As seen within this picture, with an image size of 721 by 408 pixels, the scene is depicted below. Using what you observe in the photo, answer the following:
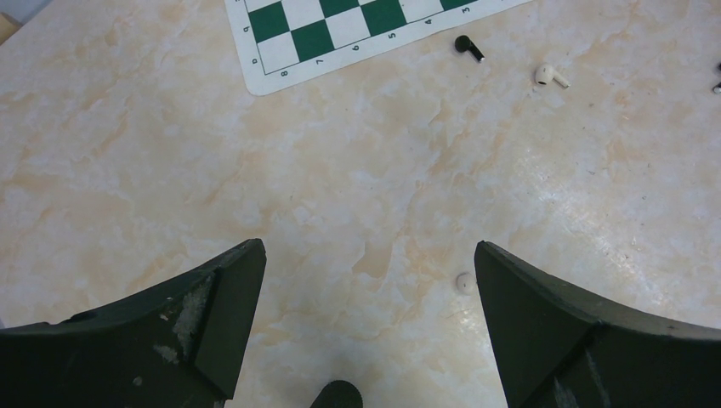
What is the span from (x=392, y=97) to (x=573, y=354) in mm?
302

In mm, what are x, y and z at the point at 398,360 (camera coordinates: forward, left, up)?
(314, -27, -134)

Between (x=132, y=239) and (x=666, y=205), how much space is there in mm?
487

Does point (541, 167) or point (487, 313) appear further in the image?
point (541, 167)

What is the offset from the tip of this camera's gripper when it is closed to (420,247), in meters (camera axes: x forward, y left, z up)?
(0.175, -0.048, -0.019)

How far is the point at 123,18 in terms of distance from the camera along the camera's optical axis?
1.307 ft

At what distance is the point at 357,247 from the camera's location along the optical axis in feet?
1.087

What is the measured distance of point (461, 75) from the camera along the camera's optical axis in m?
0.342

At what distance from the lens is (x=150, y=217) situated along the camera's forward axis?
0.361 m

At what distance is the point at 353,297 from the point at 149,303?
0.829 feet

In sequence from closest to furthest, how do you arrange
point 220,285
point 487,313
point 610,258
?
point 220,285 → point 487,313 → point 610,258

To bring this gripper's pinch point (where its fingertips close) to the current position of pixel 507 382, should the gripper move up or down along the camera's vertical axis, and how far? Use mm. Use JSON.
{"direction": "down", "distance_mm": 36}

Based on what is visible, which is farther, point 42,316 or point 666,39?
point 42,316

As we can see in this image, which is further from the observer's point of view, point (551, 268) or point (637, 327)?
point (551, 268)

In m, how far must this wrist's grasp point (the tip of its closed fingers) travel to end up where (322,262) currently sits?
0.192

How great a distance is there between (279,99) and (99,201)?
0.694ft

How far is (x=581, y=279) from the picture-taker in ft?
0.999

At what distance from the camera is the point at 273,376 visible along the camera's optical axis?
1.066 ft

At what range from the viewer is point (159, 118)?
37.5 centimetres

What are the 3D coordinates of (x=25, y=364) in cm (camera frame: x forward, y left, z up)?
(5.0, 4.7, -2.2)

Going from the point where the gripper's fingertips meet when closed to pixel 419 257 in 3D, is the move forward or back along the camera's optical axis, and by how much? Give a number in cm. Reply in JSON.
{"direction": "forward", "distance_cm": 17.4}

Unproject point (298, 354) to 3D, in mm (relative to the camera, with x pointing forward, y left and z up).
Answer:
(325, 61, -133)

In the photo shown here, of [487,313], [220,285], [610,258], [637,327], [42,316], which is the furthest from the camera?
[42,316]

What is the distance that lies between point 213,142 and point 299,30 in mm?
142

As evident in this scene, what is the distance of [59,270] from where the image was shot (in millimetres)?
365

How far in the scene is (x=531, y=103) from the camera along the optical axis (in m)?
0.330

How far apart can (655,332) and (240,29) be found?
415mm
